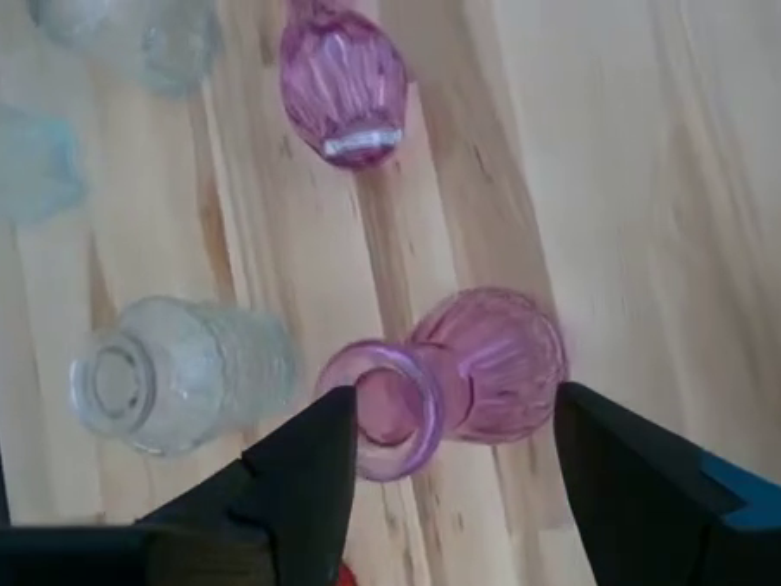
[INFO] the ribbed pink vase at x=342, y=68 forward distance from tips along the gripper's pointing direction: 16.6 centimetres.
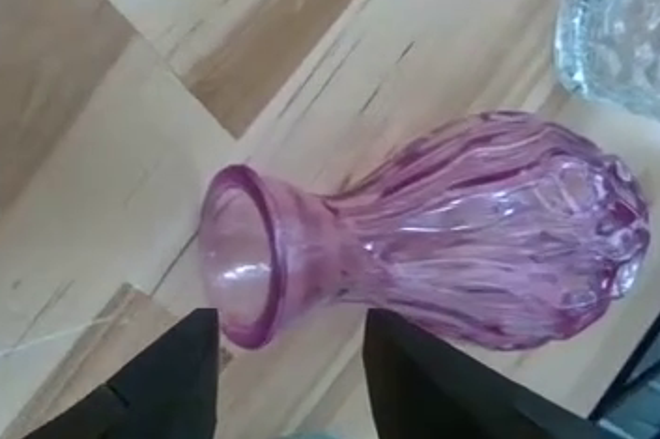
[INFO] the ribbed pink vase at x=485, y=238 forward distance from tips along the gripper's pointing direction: 3.1 centimetres.
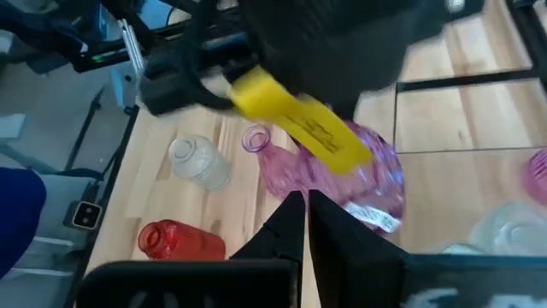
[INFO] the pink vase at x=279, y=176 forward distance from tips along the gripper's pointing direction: 24.5 centimetres.
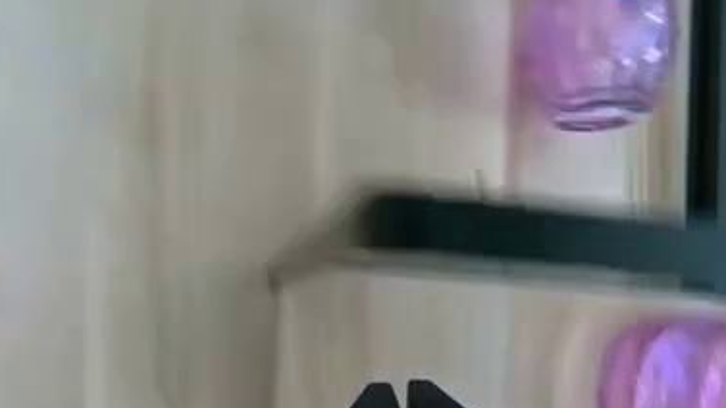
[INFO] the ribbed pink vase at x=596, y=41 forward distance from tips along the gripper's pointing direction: 17.9 centimetres.
